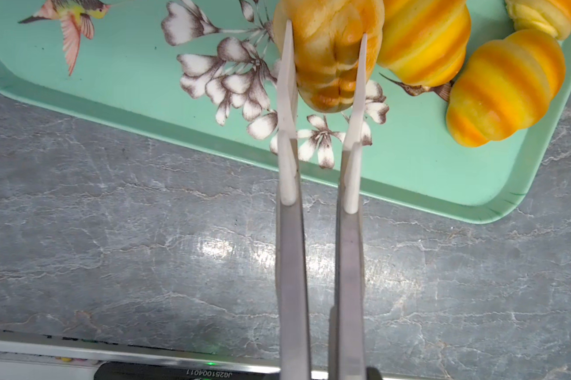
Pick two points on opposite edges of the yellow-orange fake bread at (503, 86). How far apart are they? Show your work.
Physical size ≈ 6.5 cm
Edges: (483, 45), (523, 128)
Size in the image = √((523 − 483)² + (128 − 45)²) = 92 px
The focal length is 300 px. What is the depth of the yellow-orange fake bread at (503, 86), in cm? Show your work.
Distance from the camera = focal length × physical size / size in the image = 300 × 6.5 / 92 = 21.2 cm
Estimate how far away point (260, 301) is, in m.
0.29
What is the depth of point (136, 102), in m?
0.22
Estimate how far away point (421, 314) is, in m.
0.32
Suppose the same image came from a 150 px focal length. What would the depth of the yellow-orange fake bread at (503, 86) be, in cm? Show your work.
Distance from the camera = focal length × physical size / size in the image = 150 × 6.5 / 92 = 10.6 cm
